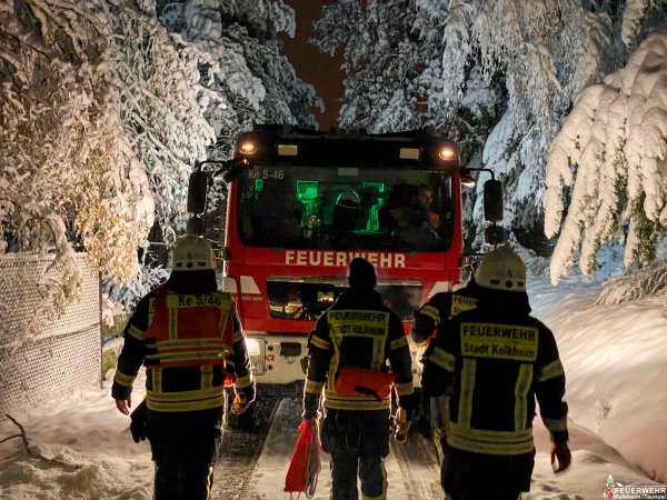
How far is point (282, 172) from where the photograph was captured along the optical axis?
6.98 metres

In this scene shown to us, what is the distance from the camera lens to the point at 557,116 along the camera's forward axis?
10945 mm

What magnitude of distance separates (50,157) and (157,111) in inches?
118

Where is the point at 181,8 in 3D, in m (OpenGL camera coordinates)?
(-3.88, 6.18, -17.48)

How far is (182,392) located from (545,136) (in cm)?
820

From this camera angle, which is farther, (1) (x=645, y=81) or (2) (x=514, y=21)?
(2) (x=514, y=21)

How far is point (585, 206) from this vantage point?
7109 mm

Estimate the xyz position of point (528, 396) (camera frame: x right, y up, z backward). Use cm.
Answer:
(93, -70, -326)

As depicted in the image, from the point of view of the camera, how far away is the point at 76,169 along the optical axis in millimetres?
6777

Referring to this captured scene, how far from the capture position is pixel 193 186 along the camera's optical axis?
677 cm

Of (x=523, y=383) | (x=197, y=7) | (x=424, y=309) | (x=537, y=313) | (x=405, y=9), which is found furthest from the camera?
(x=405, y=9)

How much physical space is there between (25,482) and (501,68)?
990 cm

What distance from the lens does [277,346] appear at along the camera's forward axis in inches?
259

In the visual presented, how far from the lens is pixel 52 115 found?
21.6 feet

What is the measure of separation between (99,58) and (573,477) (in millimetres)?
5815

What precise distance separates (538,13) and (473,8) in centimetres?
240

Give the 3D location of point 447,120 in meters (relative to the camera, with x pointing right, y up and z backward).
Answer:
(3.33, 3.79, -20.02)

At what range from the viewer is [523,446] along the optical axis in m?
3.23

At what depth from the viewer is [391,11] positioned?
23750mm

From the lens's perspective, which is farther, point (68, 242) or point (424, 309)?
point (68, 242)

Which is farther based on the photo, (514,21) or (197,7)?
(197,7)

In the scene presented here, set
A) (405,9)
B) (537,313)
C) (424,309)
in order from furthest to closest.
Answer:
(405,9) > (537,313) > (424,309)

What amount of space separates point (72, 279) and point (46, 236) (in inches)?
36.8
